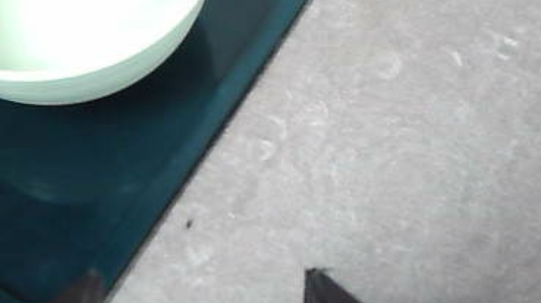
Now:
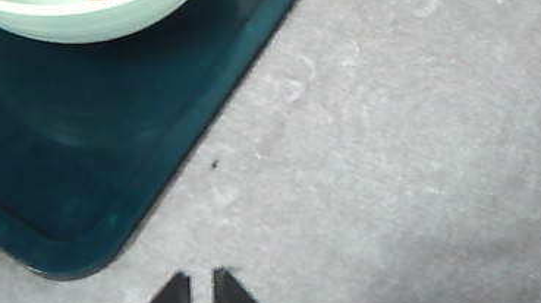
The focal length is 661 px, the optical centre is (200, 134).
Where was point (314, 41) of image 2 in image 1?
[285, 102]
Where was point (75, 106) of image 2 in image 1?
[52, 167]
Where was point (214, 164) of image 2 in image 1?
[189, 224]
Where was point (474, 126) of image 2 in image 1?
[439, 184]
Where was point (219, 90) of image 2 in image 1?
[193, 150]
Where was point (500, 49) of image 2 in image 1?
[462, 109]
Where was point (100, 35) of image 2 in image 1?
[77, 100]
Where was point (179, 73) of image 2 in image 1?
[154, 134]
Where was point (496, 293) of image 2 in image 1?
out of view
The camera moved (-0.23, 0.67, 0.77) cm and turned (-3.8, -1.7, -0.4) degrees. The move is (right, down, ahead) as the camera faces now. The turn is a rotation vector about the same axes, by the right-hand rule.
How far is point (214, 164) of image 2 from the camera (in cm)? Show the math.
In image 1: (189, 224)
Lens distortion: small
With the camera's turn undone = (189, 224) rotated by (3.8, 1.7, 0.4) degrees = (208, 180)
Disparity in y = 180 − 164 = 16 px
Pixels from centre = 180 − 134 = 46 px
Depth = (focal length × move down − pixels from centre × move ahead) / disparity = (661 × 0.67 − 46 × 0.77) / 16 = (442.87 − 35.42) / 16 = 407.45 / 16 = 25.5 cm
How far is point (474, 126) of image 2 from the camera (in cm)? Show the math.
In image 1: (439, 184)
Lens distortion: small
With the camera's turn undone = (439, 184) rotated by (3.8, 1.7, 0.4) degrees = (460, 142)
Disparity in y = 142 − 126 = 16 px
Pixels from centre = 142 − 134 = 8 px
Depth = (focal length × move down − pixels from centre × move ahead) / disparity = (661 × 0.67 − 8 × 0.77) / 16 = (442.87 − 6.16) / 16 = 436.71 / 16 = 27.3 cm
